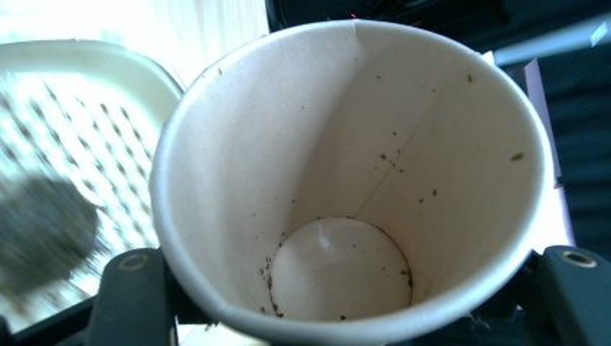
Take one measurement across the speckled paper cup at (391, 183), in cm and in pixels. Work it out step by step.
True span ≈ 8.4 cm
Opposite edges: (150, 183), (552, 183)
Span in pixels = 552 - 150 = 402 px
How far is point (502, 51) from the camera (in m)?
1.363
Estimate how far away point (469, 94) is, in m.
0.088
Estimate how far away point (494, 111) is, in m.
0.081
